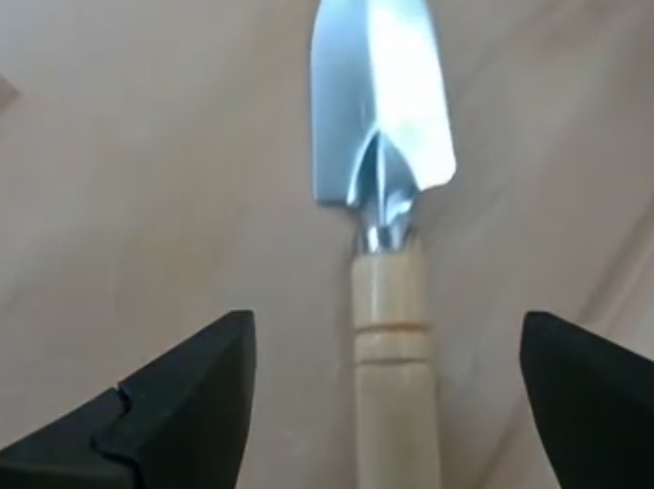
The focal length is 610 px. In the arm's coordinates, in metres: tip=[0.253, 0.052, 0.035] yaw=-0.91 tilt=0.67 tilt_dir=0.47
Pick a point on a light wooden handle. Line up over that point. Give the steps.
Light wooden handle: pixel (388, 395)
Where the gripper would land: (369, 351)
Offset right in the picture ≈ 0.005 m
Offset up in the picture ≈ -0.009 m
Picture right, in the arm's axes = (cos(yaw), sin(yaw)) = (cos(-0.91), sin(-0.91)) = (0.614, -0.790)
Picture up, in the arm's axes = (-sin(yaw), cos(yaw)) = (0.790, 0.614)
Move = offset right · picture right + offset up · picture up = 0.005 · (0.614, -0.790) + (-0.009) · (0.790, 0.614) = (-0.004, -0.009) m
New position = tip + move = (0.253, 0.052) + (-0.004, -0.009) = (0.249, 0.043) m
Length of the move = √((-0.004)² + (-0.009)²) = 0.010 m
Already lined up (within 0.02 m)? 0.010 < 0.02, so yes
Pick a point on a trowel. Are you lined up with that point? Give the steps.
Trowel: pixel (382, 93)
Where the gripper would land: (369, 351)
Offset right in the picture ≈ 0.004 m
Offset up in the picture ≈ 0.060 m
Picture right, in the arm's axes = (cos(yaw), sin(yaw)) = (cos(-0.91), sin(-0.91)) = (0.614, -0.790)
Picture up, in the arm's axes = (-sin(yaw), cos(yaw)) = (0.790, 0.614)
Move = offset right · picture right + offset up · picture up = 0.004 · (0.614, -0.790) + 0.060 · (0.790, 0.614) = (0.050, 0.034) m
New position = tip + move = (0.253, 0.052) + (0.050, 0.034) = (0.303, 0.086) m
Length of the move = √(0.050² + 0.034²) = 0.060 m
Lined up (within 0.02 m)? 0.060 ≥ 0.02, so no
